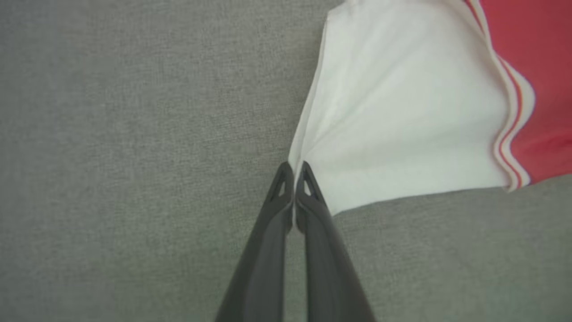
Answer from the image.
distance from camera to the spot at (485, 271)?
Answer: 13.7 centimetres
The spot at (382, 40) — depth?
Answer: 13.8 centimetres
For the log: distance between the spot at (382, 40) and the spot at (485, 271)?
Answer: 16.7 centimetres
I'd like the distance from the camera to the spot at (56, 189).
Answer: 13.3 centimetres
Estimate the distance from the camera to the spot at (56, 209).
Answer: 13.1 centimetres
